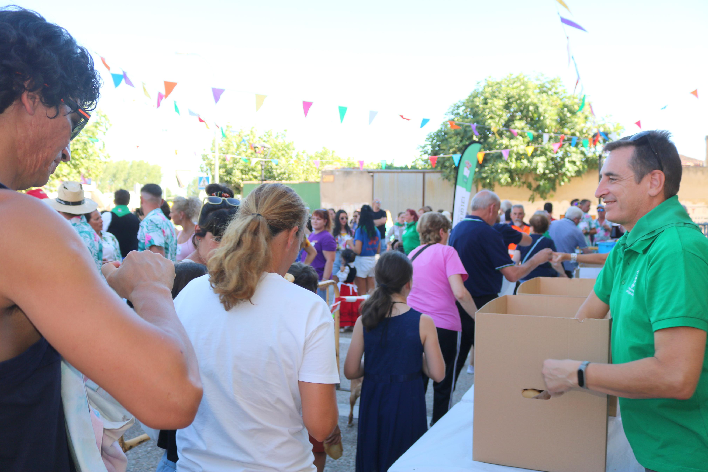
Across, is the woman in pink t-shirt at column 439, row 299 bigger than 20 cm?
Yep.
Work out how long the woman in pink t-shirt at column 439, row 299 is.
Looks like 134 cm.
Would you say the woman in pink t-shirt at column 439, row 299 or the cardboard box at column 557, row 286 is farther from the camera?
The woman in pink t-shirt is further.
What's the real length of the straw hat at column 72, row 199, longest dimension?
It's 35 cm long.
